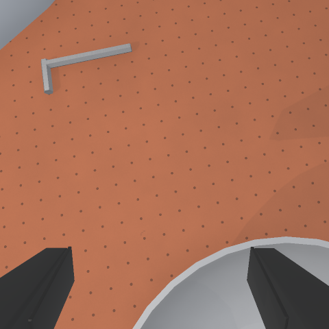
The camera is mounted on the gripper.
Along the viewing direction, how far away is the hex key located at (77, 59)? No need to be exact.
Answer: Estimated at 244 millimetres.
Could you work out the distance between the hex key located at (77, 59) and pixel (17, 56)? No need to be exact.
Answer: About 55 millimetres.
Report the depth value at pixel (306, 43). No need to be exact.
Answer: The depth is 237 millimetres.
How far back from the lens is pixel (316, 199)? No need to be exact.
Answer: It's roughly 207 millimetres from the lens.
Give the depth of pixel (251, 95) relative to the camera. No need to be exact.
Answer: 230 millimetres or so.
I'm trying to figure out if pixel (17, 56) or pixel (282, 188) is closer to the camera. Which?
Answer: Pretty sure it's pixel (282, 188).
